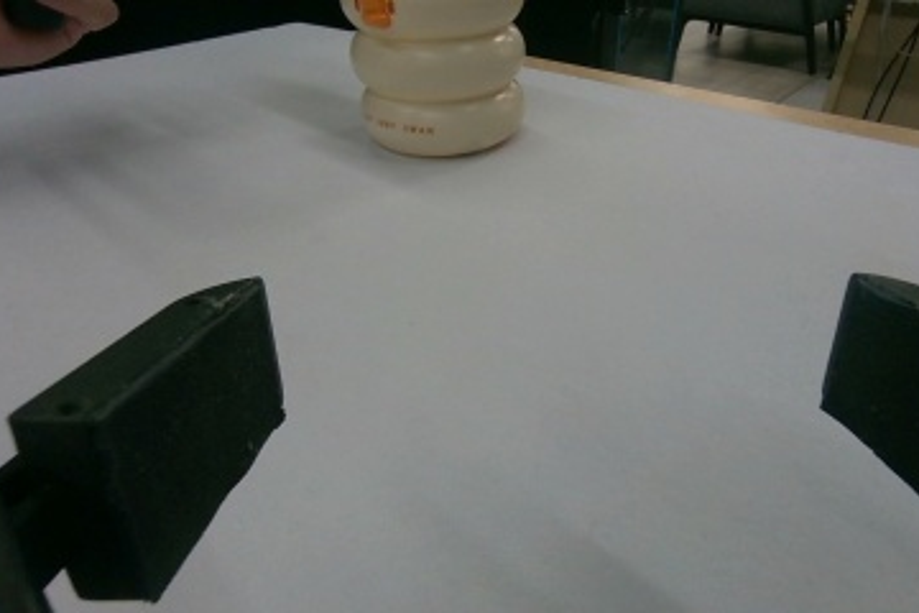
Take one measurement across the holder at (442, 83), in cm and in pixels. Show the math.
True span: about 9.0 cm
Edge pixels: (358, 79), (516, 79)
Apparent span = 516 - 358 = 158 px
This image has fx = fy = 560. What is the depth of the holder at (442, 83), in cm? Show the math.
Depth = focal length * true span / apparent span = 560 * 9.0 / 158 = 31.9 cm
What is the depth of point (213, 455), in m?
0.071
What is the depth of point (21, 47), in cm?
30.8
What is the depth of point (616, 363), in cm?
18.9
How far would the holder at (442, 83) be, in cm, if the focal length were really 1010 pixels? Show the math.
Depth = focal length * true span / apparent span = 1010 * 9.0 / 158 = 57.5 cm
